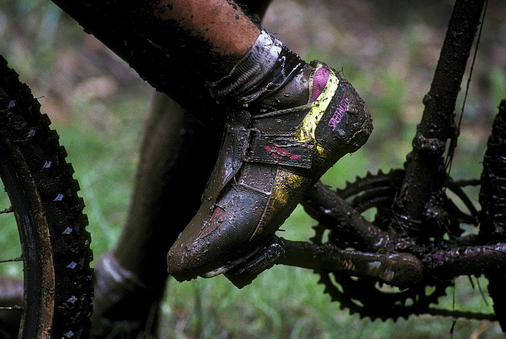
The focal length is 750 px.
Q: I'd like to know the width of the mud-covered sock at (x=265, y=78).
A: 73 millimetres
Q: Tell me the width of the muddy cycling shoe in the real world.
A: 104 millimetres
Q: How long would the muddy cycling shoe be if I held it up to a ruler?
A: 276 millimetres
